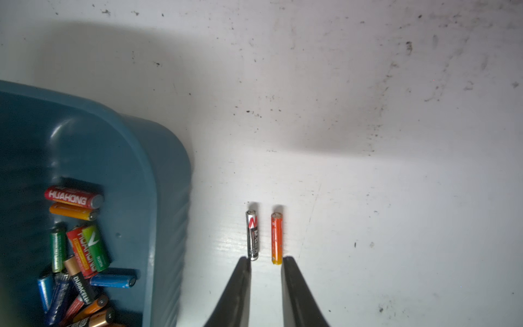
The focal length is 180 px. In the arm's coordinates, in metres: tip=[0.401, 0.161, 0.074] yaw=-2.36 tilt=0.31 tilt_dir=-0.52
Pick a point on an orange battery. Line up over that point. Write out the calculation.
Orange battery: pixel (276, 218)
Spot straight below the gripper: (269, 210)
Offset right in the picture ≈ 0.006 m
Offset up in the picture ≈ -0.004 m
Picture right, in the arm's axes = (cos(yaw), sin(yaw)) = (cos(-2.36), sin(-2.36)) = (-0.710, -0.704)
Picture up, in the arm's axes = (-sin(yaw), cos(yaw)) = (0.704, -0.710)
Move = offset right × picture right + offset up × picture up = 0.006 × (-0.710, -0.704) + (-0.004) × (0.704, -0.710) = (-0.007, -0.001) m
Target = tip + move = (0.401, 0.161) + (-0.007, -0.001) = (0.394, 0.160) m
Length of the move = √((-0.007)² + (-0.001)²) = 0.007 m
Lined up before moving (within 0.02 m)? 0.007 < 0.02, so yes
